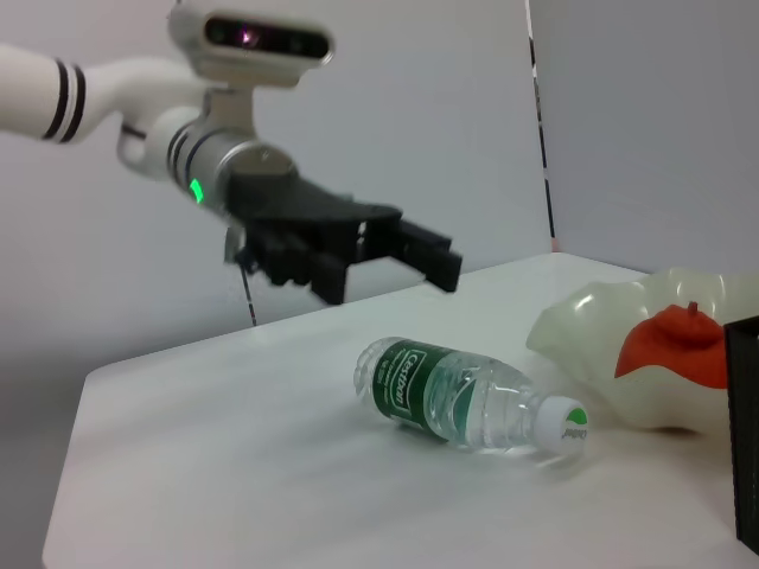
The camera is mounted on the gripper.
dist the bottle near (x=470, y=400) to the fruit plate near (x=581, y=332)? Straight line: 15.1 centimetres.
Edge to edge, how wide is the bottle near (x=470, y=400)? 5.9 centimetres or so.
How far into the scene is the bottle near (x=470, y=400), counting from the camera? That's 45.1 centimetres.
